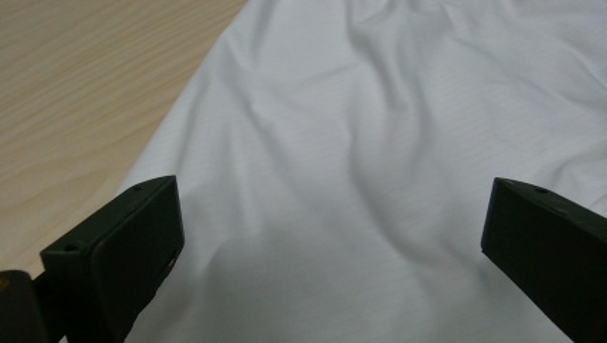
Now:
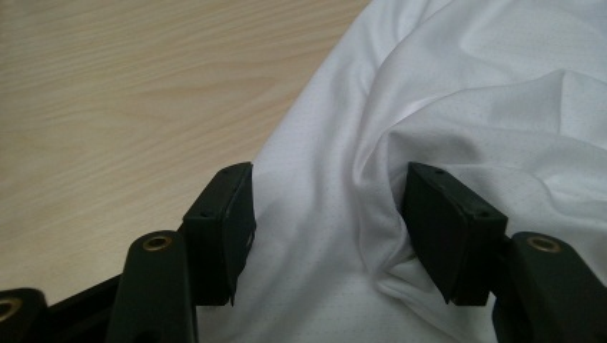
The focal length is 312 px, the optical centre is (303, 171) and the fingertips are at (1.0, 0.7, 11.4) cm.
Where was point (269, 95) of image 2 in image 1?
[103, 194]
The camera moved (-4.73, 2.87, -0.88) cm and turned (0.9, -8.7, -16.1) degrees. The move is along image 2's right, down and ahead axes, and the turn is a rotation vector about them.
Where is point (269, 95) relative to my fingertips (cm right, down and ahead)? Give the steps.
Same point in image 1: (103, 194)
Lens distortion: small
Corrected for the turn = (103, 194) rotated by (-0.9, 8.7, 16.1) degrees = (165, 151)
Disparity in x = 165 − 269 = -104 px
Pixels from centre = 165 − 303 = -138 px
Depth = (focal length × move right − pixels from centre × move ahead) / disparity = (312 × (-4.73) − (-138) × (-0.88)) / (-104) = (-1475.76 − 121.44) / (-104) = -1597.2 / (-104) = 15.4 cm
Right of the camera = (x − centre x) × depth / focal length = (269 − 303) × 15.4 / 312 = -1.7 cm
Down from the camera = (y − centre y) × depth / focal length = (95 − 171) × 15.4 / 312 = -3.8 cm
Offset = (right, down, depth) − fingertips = (-1.7, -3.8, 15.4) − (1.0, 0.7, 11.4) = (-2.7, -4.5, 4.0) cm
Between the fingers? no
